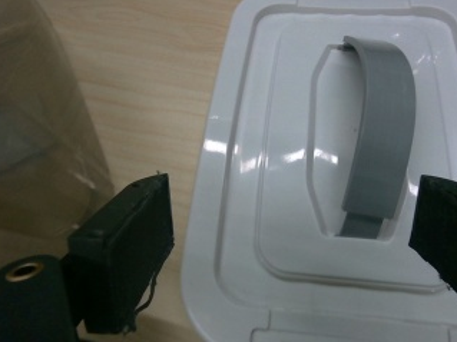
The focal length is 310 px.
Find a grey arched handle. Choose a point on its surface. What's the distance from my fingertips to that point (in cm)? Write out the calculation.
Where the fingertips would meet: pixel (289, 188), depth ≈ 11.2 cm
Grey arched handle: pixel (381, 153), depth ≈ 13.7 cm
Forward = object depth − fingertip depth = 13.7 − 11.2 = 2.5 cm
Right of the fingertips ≈ 4.3 cm
Down from the fingertips ≈ -1.4 cm
Distance = √(forward² + right² + down²) = √(2.5² + 4.3² + (-1.4)²) = 5.2 cm
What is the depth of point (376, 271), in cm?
14.6
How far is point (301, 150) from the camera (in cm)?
17.5
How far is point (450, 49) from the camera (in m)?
0.201
